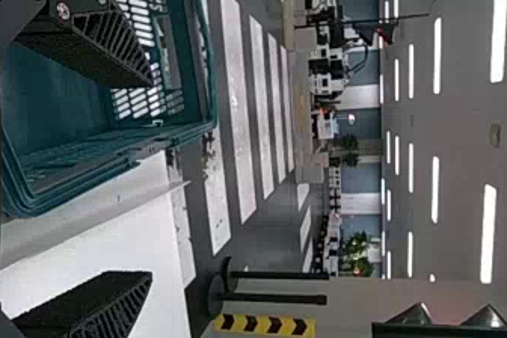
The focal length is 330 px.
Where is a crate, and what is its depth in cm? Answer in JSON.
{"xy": [160, 116], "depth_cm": 44.0}
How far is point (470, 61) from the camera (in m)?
4.252
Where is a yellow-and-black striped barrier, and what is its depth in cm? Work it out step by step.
Location: (231, 323)
Endpoints: (214, 323), (315, 329)
Size in pixels = sqrt((315 - 214)^2 + (329 - 323)^2) = 101 px
Real size: about 78.1 cm
Depth = focal length * real size / size in pixels = 330 * 78.1 / 101 = 255.2 cm
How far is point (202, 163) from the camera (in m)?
2.465
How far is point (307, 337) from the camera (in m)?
2.435
